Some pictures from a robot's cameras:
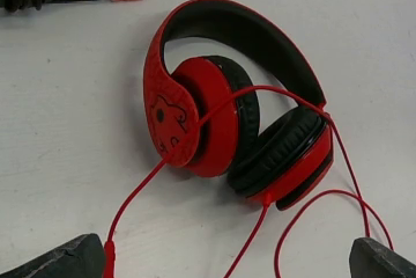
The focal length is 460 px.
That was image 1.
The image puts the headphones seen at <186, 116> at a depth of 12 inches.
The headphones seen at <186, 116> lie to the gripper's left.
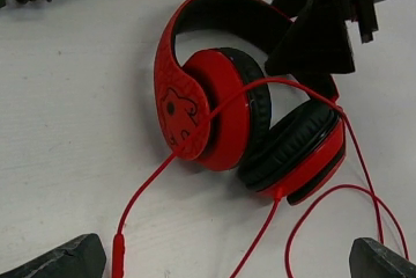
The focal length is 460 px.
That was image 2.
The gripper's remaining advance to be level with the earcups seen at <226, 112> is 6 inches.
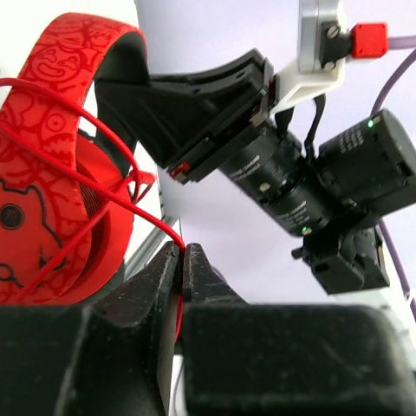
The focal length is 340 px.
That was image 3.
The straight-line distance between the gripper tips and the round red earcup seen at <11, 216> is 3 inches.
